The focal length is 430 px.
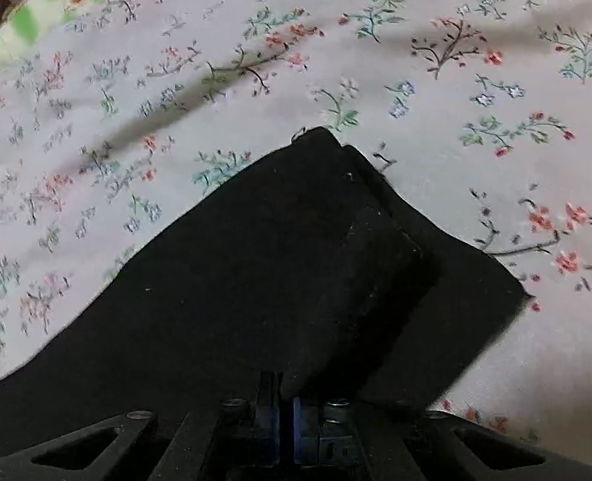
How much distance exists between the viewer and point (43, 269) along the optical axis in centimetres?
28.1

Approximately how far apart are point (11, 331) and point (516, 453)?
0.325 m

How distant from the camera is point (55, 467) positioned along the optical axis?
0.189 feet

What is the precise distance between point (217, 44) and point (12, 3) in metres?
1.707

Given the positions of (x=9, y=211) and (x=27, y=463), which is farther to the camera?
(x=9, y=211)

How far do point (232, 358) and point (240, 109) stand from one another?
0.160m

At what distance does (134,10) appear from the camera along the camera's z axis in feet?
1.243

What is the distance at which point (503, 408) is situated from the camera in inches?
4.78

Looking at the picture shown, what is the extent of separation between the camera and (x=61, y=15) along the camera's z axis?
478 millimetres

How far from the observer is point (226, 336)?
16.7 cm

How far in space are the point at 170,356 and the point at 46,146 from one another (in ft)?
0.958

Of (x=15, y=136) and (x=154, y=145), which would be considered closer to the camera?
(x=154, y=145)

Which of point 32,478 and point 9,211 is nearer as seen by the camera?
point 32,478

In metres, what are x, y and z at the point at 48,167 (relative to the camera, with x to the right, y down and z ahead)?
(-0.215, -0.068, 0.338)

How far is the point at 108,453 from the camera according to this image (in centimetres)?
6.5

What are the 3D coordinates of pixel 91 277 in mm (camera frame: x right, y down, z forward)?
(-126, 21, 250)

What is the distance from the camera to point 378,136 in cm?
20.5
